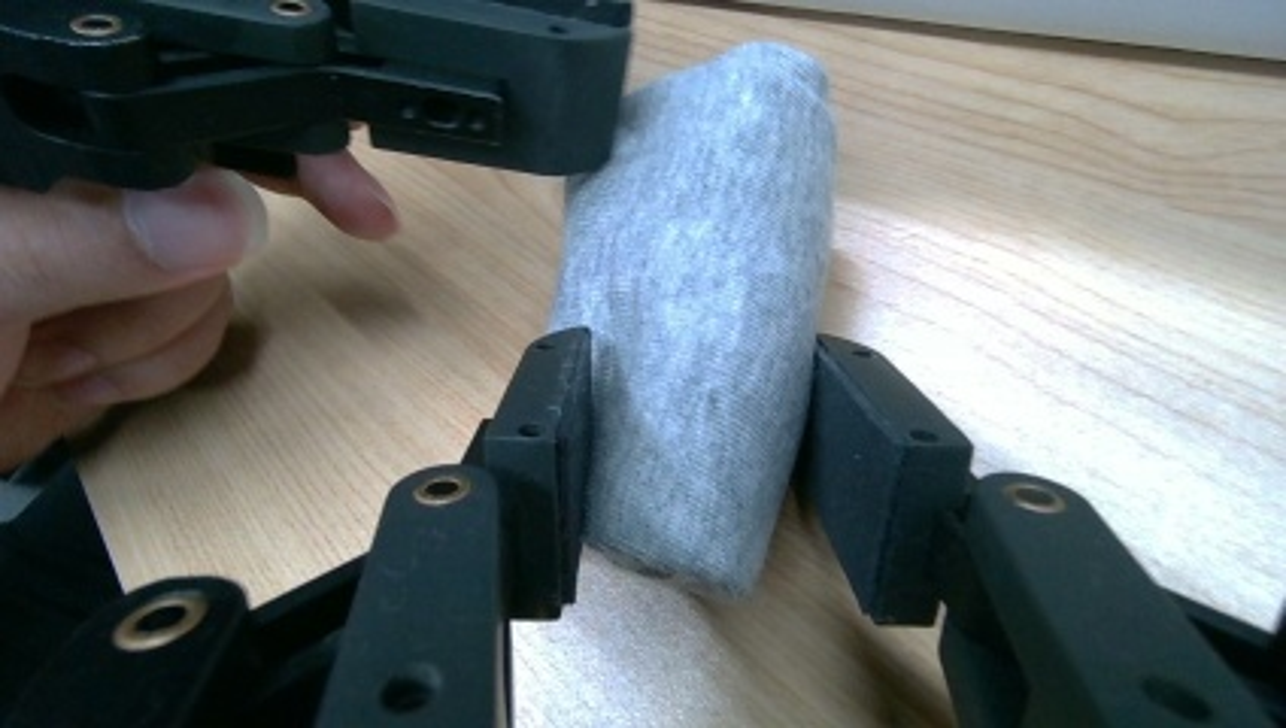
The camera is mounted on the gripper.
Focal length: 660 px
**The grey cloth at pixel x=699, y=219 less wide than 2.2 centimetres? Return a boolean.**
false

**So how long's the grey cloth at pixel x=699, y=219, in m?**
Roughly 0.071 metres at its longest.

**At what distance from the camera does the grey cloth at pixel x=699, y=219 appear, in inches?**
That's 3.5 inches.

